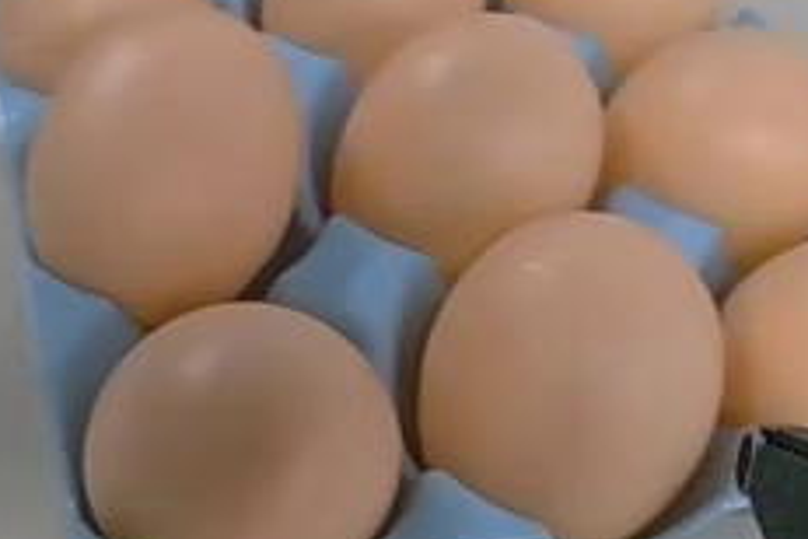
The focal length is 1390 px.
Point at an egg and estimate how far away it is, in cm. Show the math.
Pixel: (239, 456)
Edges: (114, 375), (378, 526)
Apparent size = sqrt((378 - 114)**2 + (526 - 375)**2) = 304 px
Real size ~ 3.9 cm
Depth = focal length * real size / apparent size = 1390 * 3.9 / 304 = 17.8 cm
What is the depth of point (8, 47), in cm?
23.5
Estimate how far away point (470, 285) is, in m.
0.193
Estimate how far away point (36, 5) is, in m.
0.231
